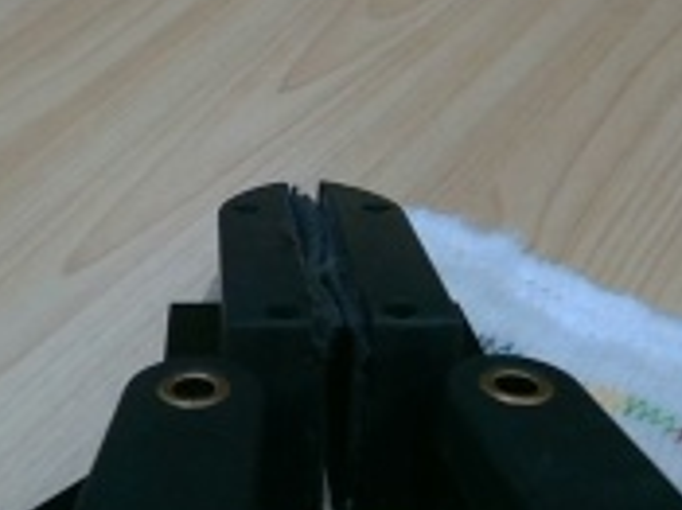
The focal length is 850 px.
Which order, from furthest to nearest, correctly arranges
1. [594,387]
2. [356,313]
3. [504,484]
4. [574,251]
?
1. [574,251]
2. [594,387]
3. [356,313]
4. [504,484]

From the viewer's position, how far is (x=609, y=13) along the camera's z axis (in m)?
0.25

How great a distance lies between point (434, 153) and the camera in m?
0.22

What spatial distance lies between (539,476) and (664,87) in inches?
7.54

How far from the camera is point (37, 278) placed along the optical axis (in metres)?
0.19

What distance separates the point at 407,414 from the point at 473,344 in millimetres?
11

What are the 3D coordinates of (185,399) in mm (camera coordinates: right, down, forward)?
(-15, 13, 78)

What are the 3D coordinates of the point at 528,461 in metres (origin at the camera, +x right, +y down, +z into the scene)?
(0.015, 0.017, 0.069)

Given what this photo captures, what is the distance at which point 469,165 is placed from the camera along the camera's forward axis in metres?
0.21

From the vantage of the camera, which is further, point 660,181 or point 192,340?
point 660,181

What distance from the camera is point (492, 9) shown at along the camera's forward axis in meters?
0.25

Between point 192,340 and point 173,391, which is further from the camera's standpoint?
point 192,340

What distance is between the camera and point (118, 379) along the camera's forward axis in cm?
17.3

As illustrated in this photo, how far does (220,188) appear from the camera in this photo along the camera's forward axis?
20.6 centimetres

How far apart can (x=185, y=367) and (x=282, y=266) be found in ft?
0.07

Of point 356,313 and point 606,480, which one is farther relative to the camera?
point 356,313

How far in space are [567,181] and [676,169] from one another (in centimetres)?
2.8

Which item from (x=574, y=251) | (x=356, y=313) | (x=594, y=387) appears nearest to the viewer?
(x=356, y=313)

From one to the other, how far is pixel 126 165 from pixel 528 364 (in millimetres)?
147

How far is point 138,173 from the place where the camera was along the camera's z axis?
0.21m

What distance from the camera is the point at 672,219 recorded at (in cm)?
20.9

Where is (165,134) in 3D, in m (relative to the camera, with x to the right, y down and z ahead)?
(-0.045, -0.031, 0.215)
